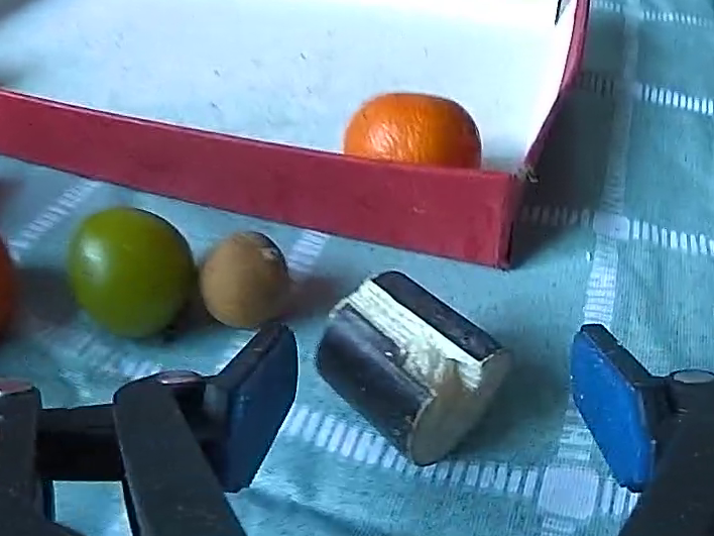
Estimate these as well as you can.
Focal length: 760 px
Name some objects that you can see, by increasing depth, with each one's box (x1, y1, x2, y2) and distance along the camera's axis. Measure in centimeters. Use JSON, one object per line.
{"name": "black and white cylinder", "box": [317, 272, 510, 465], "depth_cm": 15.6}
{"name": "green lime", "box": [68, 207, 197, 338], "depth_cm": 18.0}
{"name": "brown longan fruit", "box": [199, 231, 291, 329], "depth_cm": 19.0}
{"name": "orange fruit", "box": [343, 93, 482, 169], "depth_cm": 22.4}

